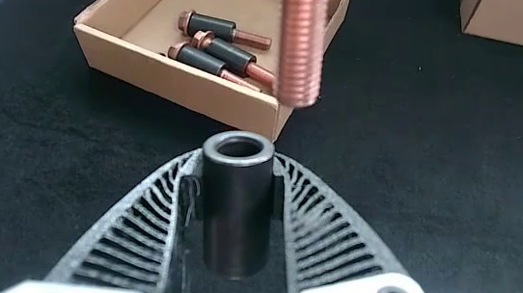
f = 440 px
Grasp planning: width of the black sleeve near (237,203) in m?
0.019
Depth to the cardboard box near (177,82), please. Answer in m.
0.291
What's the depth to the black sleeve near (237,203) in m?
0.116
